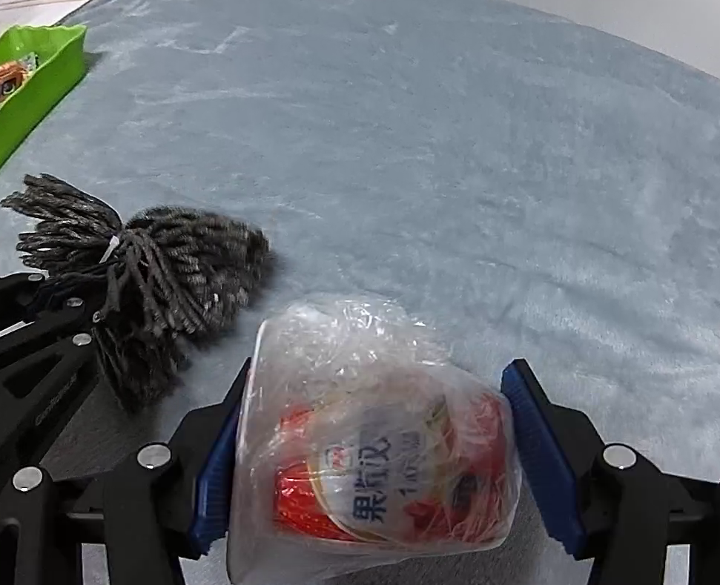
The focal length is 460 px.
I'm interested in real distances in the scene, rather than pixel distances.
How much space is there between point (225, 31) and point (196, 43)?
28mm

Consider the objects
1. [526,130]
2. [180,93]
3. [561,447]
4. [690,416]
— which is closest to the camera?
[561,447]

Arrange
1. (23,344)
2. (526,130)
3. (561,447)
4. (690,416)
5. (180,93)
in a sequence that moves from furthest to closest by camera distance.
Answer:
(180,93)
(526,130)
(690,416)
(23,344)
(561,447)

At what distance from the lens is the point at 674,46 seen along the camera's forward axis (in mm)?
701

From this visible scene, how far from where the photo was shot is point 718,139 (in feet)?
0.91

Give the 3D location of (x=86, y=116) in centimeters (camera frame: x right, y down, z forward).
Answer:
(-22.8, -13.9, 30.6)

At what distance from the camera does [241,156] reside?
10.82 inches

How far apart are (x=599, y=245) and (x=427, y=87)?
0.16m

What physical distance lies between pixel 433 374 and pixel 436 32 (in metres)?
0.33

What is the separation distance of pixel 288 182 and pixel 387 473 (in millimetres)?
208

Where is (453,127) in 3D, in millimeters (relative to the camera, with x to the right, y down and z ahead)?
(61, -107, 280)

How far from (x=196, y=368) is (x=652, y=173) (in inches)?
12.18

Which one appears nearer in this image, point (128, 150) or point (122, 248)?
point (122, 248)

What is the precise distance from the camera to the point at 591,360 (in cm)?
20.7

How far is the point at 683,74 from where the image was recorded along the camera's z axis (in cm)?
31.6

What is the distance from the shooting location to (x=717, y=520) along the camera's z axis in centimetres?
5.6

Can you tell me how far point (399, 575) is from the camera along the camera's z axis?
0.17 metres

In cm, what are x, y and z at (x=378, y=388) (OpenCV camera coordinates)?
(0.4, 2.1, 9.9)

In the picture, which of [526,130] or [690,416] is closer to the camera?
[690,416]

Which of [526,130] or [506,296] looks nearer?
[506,296]

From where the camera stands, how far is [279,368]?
4.05 inches

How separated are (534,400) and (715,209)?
269 mm

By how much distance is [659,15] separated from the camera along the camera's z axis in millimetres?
661
